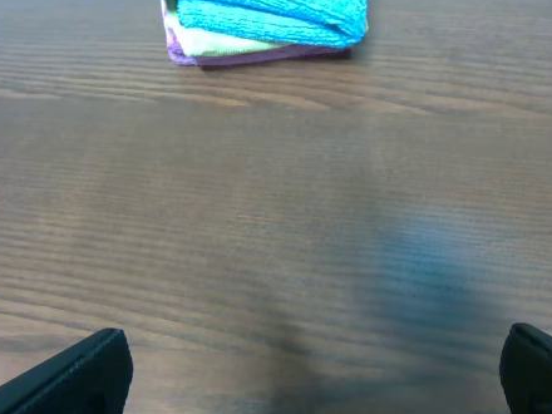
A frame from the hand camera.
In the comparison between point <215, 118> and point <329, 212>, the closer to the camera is point <329, 212>.
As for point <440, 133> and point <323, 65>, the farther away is point <323, 65>.
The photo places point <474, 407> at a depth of 0.17 m.
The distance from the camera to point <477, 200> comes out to 0.24 m.
